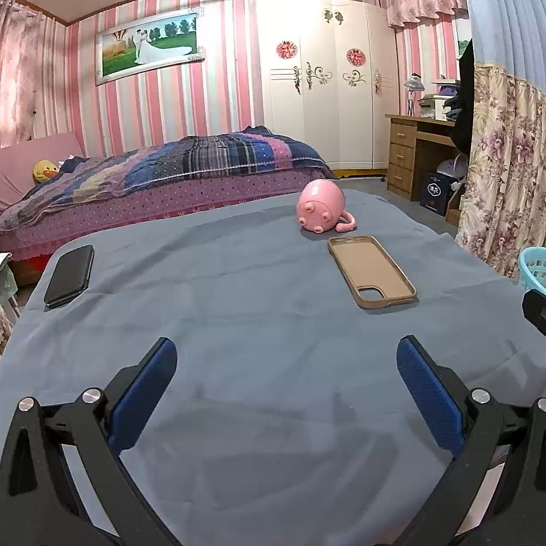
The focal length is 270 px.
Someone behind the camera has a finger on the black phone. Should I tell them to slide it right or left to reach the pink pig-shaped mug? Right.
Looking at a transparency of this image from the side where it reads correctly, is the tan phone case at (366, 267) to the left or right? Right.
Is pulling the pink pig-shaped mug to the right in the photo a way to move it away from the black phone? Yes.
